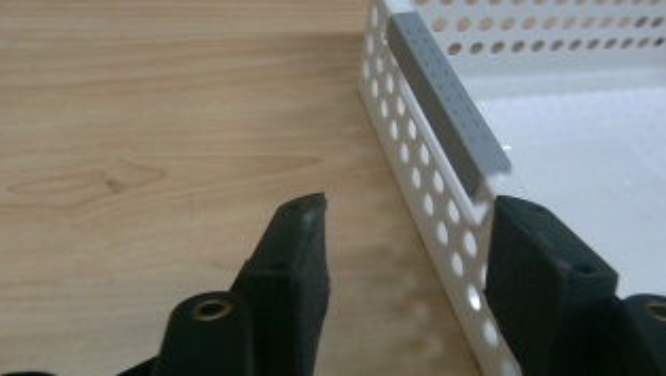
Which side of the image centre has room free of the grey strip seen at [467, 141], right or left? left
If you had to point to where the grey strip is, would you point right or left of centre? right
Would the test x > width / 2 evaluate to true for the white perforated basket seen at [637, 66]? yes
